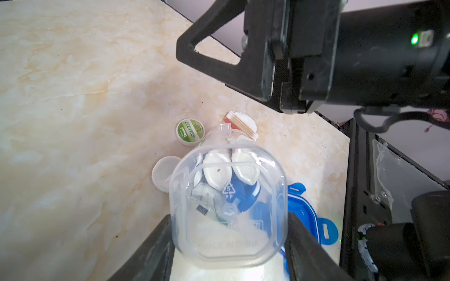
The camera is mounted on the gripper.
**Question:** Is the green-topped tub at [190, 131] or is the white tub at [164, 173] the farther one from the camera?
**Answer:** It would be the green-topped tub.

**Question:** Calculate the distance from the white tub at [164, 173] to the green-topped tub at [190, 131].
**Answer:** It's about 7.7 centimetres.

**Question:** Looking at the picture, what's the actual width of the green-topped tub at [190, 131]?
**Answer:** Just about 4.7 centimetres.

